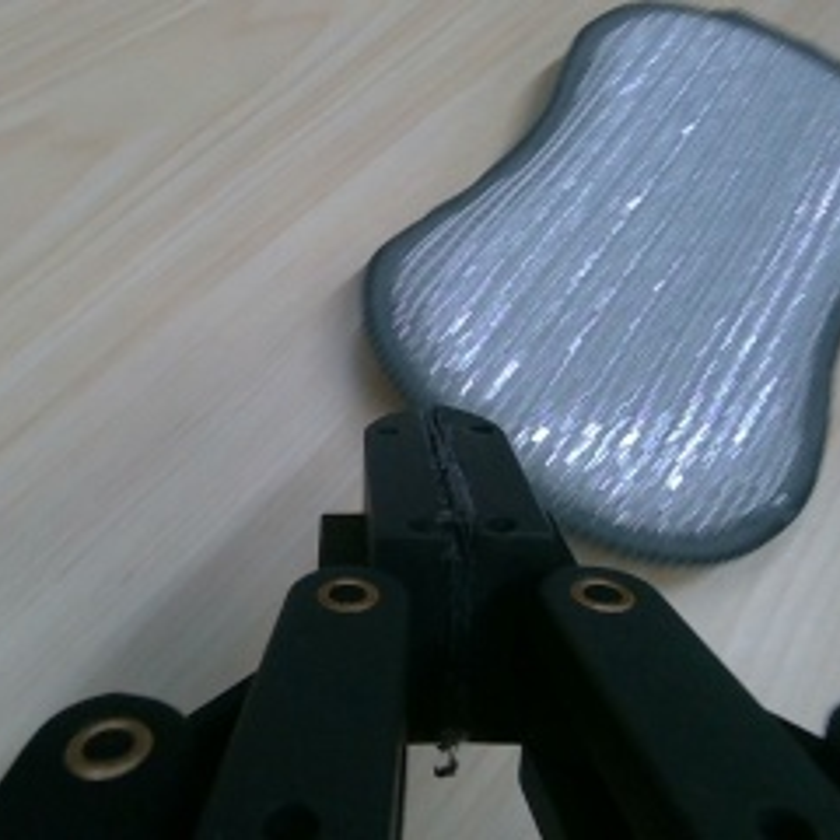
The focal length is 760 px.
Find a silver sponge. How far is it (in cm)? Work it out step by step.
Location: (610, 306)
Edge pixels: (518, 143), (827, 396)
Apparent size = √((827 - 518)² + (396 - 143)²) = 399 px
Physical size ≈ 9.0 cm
Depth = focal length · physical size / apparent size = 760 · 9.0 / 399 = 17.1 cm
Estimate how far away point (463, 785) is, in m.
0.126
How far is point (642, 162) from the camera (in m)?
0.184
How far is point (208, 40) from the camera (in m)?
0.212
